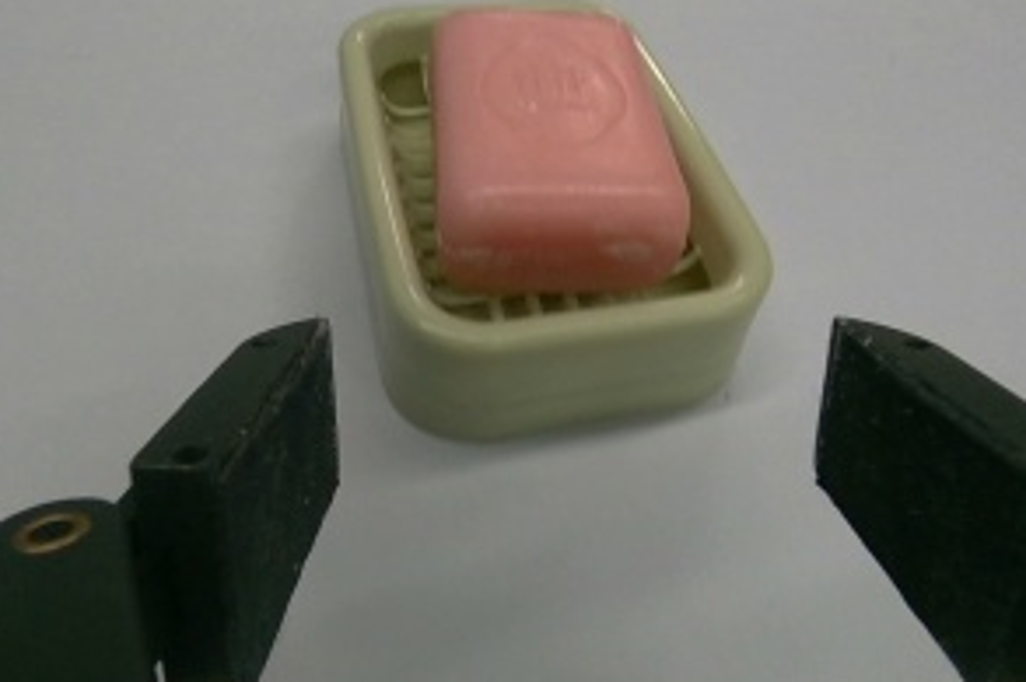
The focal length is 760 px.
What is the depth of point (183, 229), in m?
0.20
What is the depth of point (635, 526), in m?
0.16
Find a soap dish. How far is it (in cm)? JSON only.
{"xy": [498, 365], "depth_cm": 15.0}
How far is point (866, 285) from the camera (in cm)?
21.0
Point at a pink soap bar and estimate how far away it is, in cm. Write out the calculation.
Pixel: (562, 194)
Opposite edges: (434, 155), (669, 144)
Span in the image = √((669 − 434)² + (155 − 144)²) = 235 px
Physical span ≈ 5.0 cm
Distance from the camera = focal length × physical span / span in the image = 760 × 5.0 / 235 = 16.2 cm
